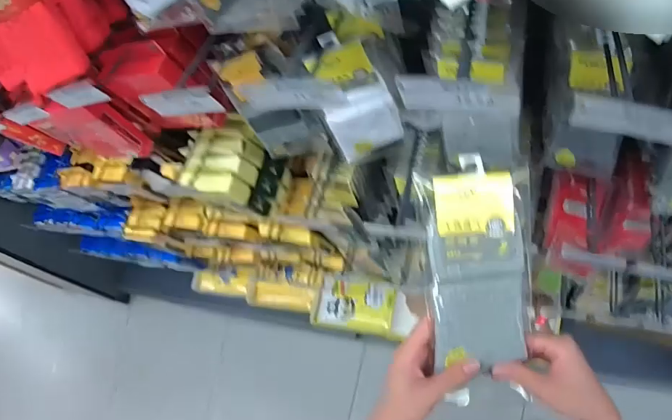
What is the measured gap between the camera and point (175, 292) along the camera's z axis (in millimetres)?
1884

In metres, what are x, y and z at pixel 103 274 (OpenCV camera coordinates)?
(-1.202, 0.273, 2.049)

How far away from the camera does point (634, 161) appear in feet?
2.153

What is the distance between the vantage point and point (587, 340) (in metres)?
1.380

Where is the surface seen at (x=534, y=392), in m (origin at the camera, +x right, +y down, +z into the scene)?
(0.192, 0.172, 0.374)

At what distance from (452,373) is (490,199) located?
0.557 ft

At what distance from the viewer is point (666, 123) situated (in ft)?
0.967

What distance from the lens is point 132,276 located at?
78.13 inches

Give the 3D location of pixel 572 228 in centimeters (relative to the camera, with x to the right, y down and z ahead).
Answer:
(43.9, 2.1, 75.3)

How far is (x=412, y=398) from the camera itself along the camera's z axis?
39.7cm

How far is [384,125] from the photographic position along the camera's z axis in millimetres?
623

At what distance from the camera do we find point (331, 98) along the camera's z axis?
413mm

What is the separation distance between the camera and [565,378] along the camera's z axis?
0.367m

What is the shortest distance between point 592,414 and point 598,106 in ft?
0.962

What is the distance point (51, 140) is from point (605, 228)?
1157 mm

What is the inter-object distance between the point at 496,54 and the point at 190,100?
1.125ft
